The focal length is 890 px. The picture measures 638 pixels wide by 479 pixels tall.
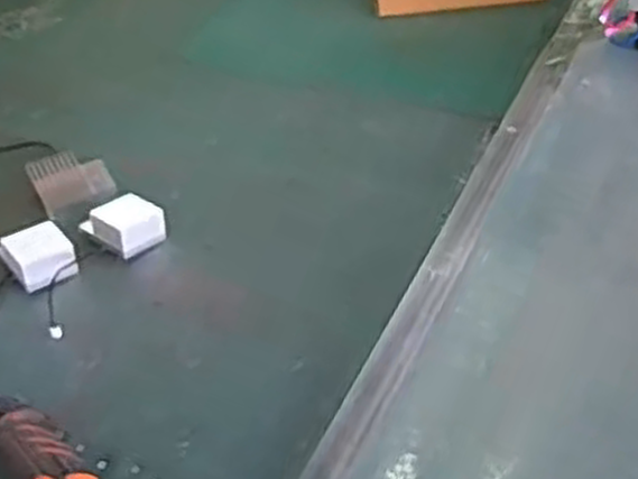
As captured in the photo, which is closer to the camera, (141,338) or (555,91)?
(141,338)

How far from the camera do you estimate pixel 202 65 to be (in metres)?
1.080

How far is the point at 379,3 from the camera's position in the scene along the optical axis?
3.571 feet

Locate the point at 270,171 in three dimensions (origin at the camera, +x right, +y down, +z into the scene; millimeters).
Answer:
(-46, -67, 884)

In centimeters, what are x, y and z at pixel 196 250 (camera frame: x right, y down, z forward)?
(-10.8, 1.0, 81.0)

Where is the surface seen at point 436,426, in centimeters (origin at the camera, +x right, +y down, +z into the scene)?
(8.5, 13.3, 62.6)

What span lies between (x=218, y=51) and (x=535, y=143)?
43.8 cm

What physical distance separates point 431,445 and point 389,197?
27.5cm

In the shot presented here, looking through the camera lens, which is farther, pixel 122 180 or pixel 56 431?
pixel 122 180

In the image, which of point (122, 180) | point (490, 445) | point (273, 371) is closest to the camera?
point (490, 445)

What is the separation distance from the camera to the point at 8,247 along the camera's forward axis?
0.792 metres

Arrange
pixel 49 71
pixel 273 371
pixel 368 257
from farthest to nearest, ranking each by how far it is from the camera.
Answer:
pixel 49 71 → pixel 368 257 → pixel 273 371

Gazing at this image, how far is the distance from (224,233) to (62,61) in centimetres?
41.3

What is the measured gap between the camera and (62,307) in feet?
2.500

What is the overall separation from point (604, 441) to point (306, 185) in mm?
379

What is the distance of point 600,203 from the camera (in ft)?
2.581

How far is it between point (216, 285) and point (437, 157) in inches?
9.82

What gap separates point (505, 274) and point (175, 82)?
0.500 meters

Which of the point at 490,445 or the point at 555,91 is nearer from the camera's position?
the point at 490,445

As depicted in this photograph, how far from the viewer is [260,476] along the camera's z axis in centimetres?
61.4

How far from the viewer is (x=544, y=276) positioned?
2.366 ft

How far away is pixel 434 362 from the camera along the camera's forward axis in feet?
2.176

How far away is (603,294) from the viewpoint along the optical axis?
704mm
